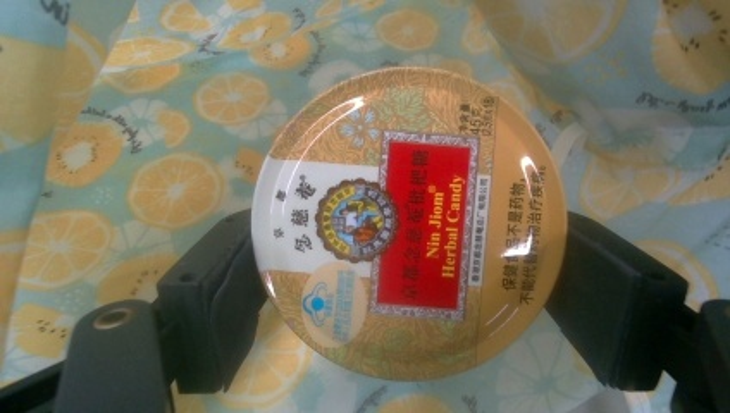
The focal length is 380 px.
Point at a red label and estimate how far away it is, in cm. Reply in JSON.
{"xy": [427, 167], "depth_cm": 7.4}
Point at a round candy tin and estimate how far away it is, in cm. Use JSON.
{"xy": [408, 203], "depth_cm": 7.4}
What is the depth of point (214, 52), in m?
0.270
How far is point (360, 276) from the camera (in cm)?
7.5
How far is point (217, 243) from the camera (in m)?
0.074
